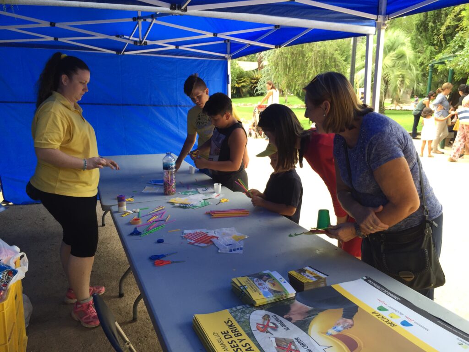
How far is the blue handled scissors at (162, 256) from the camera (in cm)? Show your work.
Edge pixels: (149, 256), (175, 253)
Actual size across the line of sight ≈ 10.9 cm
Apparent size = sqrt((175 - 149)^2 + (256 - 253)^2) = 26 px
Focal length ≈ 350 px
Distance from the camera = focal length * actual size / apparent size = 350 * 10.9 / 26 = 146.7 cm
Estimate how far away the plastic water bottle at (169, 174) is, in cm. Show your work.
Edge pixels: (168, 152), (170, 195)
Actual size across the line of sight ≈ 29.7 cm
Apparent size = sqrt((170 - 168)^2 + (195 - 152)^2) = 43 px
Distance from the camera = focal length * actual size / apparent size = 350 * 29.7 / 43 = 241.7 cm
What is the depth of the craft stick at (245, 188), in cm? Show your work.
Edge pixels: (237, 179), (251, 197)
Actual size across the line of sight ≈ 16.5 cm
Apparent size = sqrt((251 - 237)^2 + (197 - 179)^2) = 23 px
Distance from the camera = focal length * actual size / apparent size = 350 * 16.5 / 23 = 251.1 cm
